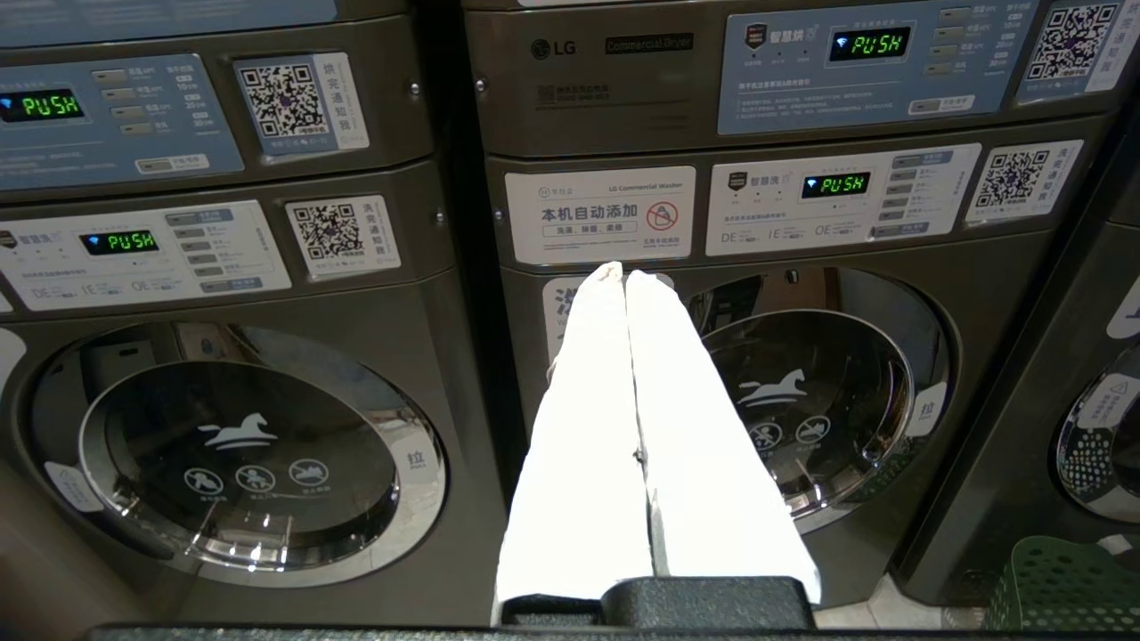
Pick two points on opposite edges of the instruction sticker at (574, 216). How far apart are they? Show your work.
Real span ≈ 19.0 cm
Edge pixels: (510, 219), (692, 212)
Span in the image = √((692 - 510)² + (219 - 212)²) = 182 px
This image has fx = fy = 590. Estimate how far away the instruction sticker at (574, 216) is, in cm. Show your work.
Depth = focal length · real span / span in the image = 590 · 19.0 / 182 = 61.6 cm
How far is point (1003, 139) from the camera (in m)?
0.589
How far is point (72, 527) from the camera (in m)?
0.877
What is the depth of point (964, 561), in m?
1.065
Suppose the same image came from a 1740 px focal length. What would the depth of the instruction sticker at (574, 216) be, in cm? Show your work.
Depth = focal length · real span / span in the image = 1740 · 19.0 / 182 = 181.6 cm
